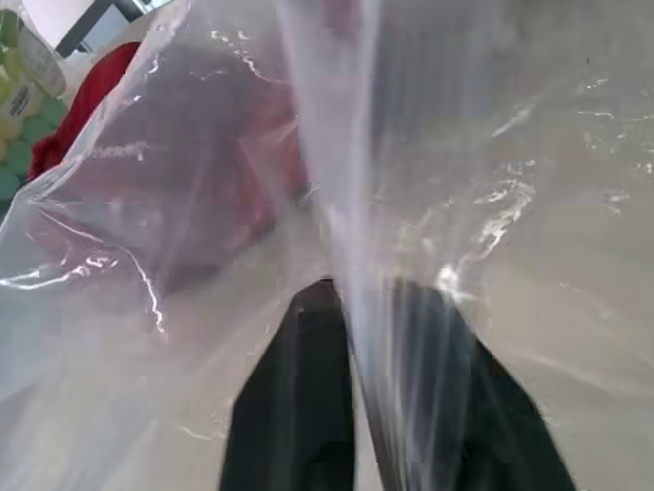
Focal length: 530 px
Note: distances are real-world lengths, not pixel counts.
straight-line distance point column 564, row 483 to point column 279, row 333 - 4.0 cm
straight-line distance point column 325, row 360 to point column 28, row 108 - 47.3 cm
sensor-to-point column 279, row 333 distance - 7.0 cm
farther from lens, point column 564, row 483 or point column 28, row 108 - point column 28, row 108
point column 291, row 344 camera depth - 7.0 cm
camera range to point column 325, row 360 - 6.9 cm
